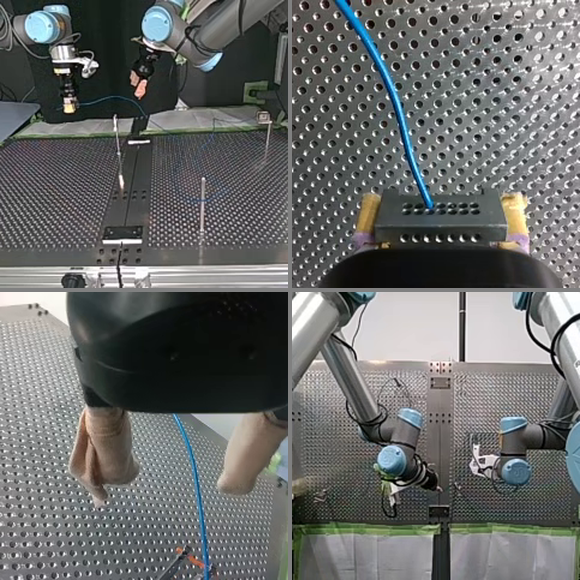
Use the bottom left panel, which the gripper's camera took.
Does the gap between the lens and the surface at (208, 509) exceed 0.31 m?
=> yes
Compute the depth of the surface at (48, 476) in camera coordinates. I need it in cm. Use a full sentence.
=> In camera coordinates, the surface at (48, 476) has a depth of 53.7 cm.
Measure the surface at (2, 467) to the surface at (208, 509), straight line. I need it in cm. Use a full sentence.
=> A straight line from the surface at (2, 467) to the surface at (208, 509) would be 36.2 cm long.
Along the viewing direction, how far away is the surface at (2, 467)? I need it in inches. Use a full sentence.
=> Along the camera's viewing axis, the surface at (2, 467) is 20.0 in out.
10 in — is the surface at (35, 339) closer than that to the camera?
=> no
